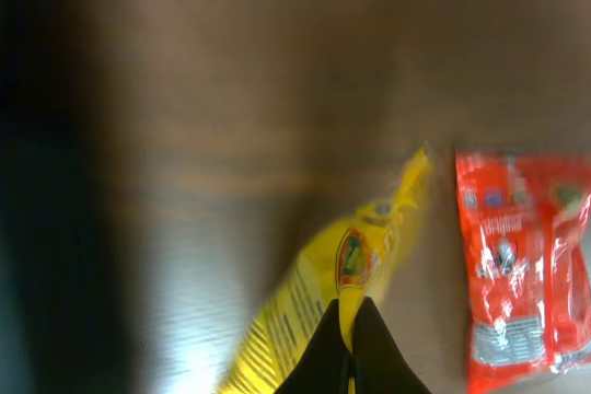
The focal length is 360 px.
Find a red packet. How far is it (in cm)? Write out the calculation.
Location: (528, 196)
Edge pixels: (528, 157), (540, 372)
Size in the image = √((540 − 528)² + (372 − 157)²) = 215 px
Actual size ≈ 15.3 cm
Depth = focal length × actual size / size in the image = 360 × 15.3 / 215 = 25.6 cm
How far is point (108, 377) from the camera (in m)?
0.198
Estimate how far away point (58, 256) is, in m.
0.186
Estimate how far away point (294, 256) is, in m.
0.221
